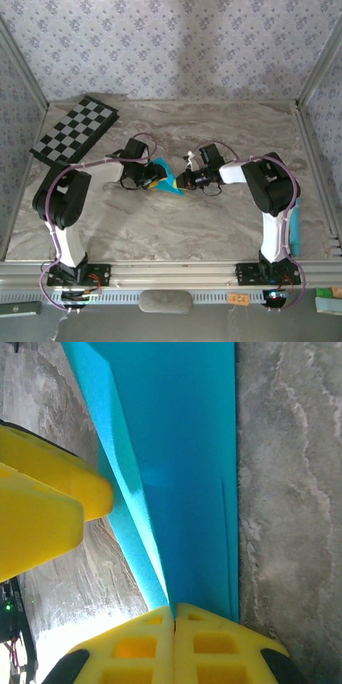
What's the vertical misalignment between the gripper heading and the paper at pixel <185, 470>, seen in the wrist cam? 4.8 centimeters up
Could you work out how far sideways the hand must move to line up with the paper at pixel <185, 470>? 0.3 centimeters to the right
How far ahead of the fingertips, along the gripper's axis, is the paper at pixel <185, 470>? 1.3 centimeters
